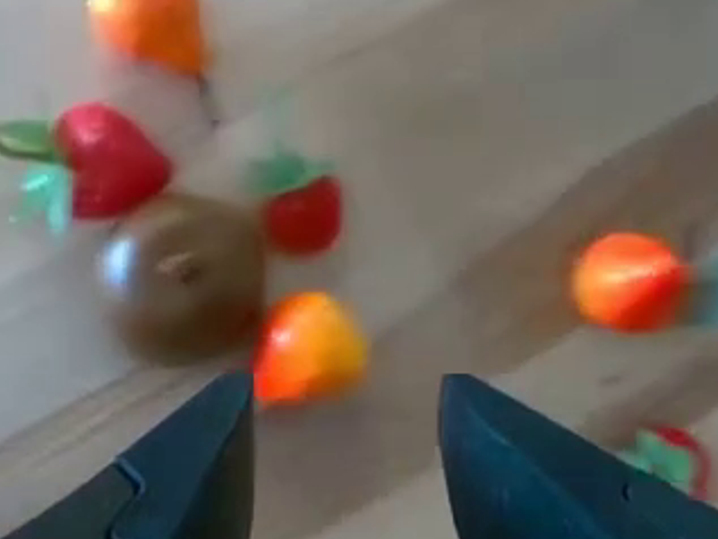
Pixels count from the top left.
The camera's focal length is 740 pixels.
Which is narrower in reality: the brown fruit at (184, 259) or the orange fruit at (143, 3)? the orange fruit
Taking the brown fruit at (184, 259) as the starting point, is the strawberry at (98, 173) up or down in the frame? up
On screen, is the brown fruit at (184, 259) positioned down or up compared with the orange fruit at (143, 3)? down
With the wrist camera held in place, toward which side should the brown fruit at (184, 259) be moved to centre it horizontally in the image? right
